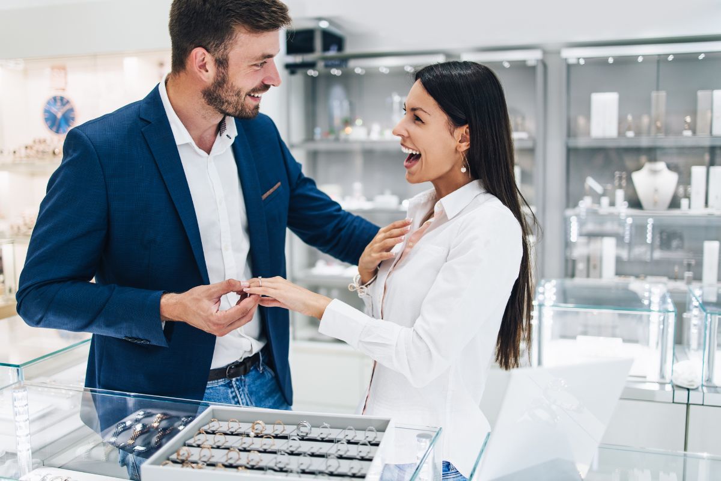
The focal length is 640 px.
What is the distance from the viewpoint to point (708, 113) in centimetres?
390

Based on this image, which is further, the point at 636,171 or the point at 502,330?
the point at 636,171

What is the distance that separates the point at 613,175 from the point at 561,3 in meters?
1.18

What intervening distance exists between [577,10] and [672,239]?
1.60 meters

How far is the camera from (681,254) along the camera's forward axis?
13.3 ft

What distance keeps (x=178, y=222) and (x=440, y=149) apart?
0.72 m

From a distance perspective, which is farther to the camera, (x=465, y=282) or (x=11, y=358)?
(x=11, y=358)

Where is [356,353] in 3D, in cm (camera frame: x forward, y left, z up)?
(435, 3, -77)

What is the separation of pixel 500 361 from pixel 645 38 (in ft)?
9.36

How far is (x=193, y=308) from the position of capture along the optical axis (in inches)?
57.3

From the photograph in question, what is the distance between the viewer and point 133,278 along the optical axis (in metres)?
1.68

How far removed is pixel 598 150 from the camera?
4172mm

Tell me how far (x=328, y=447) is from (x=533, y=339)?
179 cm

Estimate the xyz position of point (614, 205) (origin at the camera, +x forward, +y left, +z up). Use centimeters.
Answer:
(416, -166, 23)

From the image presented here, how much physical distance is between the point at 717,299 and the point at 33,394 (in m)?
2.56

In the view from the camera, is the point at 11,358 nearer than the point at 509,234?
No

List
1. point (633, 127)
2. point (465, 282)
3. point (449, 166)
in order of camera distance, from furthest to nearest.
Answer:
point (633, 127) > point (449, 166) > point (465, 282)

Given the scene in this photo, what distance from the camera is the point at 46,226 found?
156cm

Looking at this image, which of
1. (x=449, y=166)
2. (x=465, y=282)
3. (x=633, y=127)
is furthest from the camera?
(x=633, y=127)

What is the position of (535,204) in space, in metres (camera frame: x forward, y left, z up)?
(4.14, -1.14, 0.23)

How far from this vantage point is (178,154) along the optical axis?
5.61 feet

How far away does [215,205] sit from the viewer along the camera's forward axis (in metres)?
1.79

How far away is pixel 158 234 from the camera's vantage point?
1657 mm
